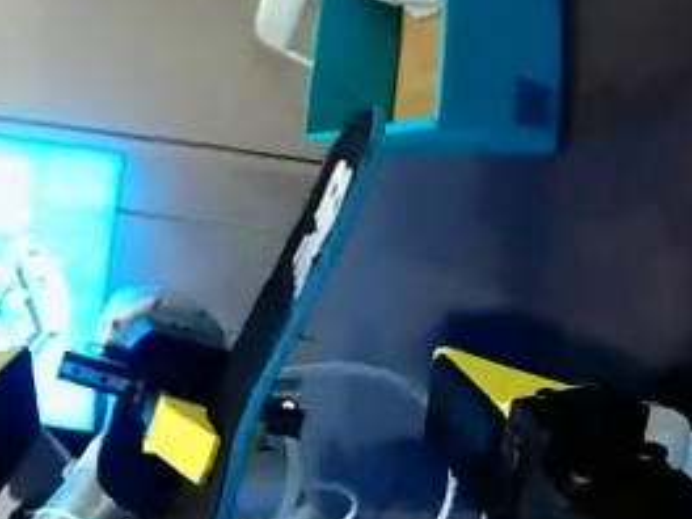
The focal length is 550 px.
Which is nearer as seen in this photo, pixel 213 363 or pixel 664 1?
pixel 213 363

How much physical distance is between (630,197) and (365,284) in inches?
20.34

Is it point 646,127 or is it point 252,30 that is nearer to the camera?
point 646,127

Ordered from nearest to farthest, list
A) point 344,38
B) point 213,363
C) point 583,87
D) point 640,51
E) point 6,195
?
point 213,363
point 640,51
point 583,87
point 344,38
point 6,195

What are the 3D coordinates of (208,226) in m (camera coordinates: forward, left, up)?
(2.094, 0.531, 0.123)

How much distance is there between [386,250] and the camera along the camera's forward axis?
2.692 ft

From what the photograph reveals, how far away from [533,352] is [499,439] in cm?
44.8

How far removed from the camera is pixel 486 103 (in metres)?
0.452

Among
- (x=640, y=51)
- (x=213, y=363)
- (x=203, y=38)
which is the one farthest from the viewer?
(x=203, y=38)

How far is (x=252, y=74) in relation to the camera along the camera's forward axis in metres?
2.031

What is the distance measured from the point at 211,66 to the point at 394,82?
1376 mm

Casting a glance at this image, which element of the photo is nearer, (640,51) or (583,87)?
(640,51)

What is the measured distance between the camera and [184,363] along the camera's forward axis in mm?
292

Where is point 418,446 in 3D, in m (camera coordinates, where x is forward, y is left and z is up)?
(0.680, -0.099, -0.241)

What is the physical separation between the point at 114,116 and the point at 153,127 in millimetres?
157

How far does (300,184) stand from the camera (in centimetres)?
220.2

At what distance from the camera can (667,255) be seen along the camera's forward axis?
373mm

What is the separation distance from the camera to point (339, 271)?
995 mm

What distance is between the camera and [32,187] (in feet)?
5.441

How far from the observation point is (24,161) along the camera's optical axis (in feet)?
5.366

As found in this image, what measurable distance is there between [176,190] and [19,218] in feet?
2.004

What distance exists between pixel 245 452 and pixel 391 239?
651 millimetres

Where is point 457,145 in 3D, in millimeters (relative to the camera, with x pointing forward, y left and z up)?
(549, -116, 112)
